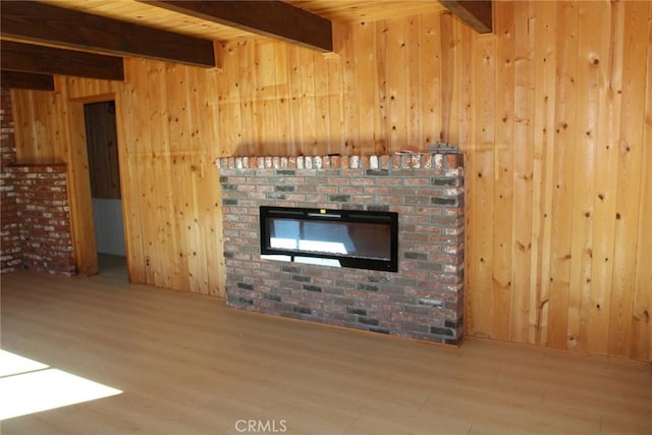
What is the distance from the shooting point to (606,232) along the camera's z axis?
135 inches

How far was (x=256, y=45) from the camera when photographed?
4641 mm

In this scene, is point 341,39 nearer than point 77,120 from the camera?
Yes

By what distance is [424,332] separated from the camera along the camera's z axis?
394cm

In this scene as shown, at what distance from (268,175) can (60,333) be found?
2.22 m

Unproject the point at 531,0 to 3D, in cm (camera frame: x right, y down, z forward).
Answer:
(138, -146, 346)

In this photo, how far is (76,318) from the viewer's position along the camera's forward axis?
15.7 feet

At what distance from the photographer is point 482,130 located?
374 centimetres

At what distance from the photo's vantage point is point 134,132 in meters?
5.60

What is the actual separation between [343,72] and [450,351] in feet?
7.71

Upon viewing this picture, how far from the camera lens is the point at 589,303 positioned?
3.55m

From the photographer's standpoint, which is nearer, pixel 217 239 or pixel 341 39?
pixel 341 39

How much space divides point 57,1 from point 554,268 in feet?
12.6

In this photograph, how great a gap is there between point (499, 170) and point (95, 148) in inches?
251

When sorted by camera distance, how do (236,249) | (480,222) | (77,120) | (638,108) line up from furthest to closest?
(77,120), (236,249), (480,222), (638,108)

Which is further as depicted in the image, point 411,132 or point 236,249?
point 236,249

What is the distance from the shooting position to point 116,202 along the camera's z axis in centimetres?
765

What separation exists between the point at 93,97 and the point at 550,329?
5.27m

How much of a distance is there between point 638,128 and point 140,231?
4.86 meters

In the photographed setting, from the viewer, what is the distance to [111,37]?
12.7 feet

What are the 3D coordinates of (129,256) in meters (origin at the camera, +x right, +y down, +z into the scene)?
(-2.27, 0.45, 5.93)

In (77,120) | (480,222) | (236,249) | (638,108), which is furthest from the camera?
(77,120)

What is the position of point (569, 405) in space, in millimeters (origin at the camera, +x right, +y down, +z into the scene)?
(1398, 1080, 2943)
